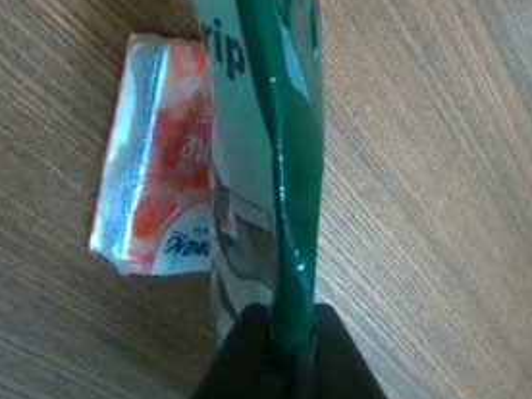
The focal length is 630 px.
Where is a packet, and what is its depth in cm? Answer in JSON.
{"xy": [151, 214], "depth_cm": 19.1}
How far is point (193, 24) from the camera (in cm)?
21.7
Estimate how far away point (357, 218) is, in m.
0.291
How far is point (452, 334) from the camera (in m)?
0.363
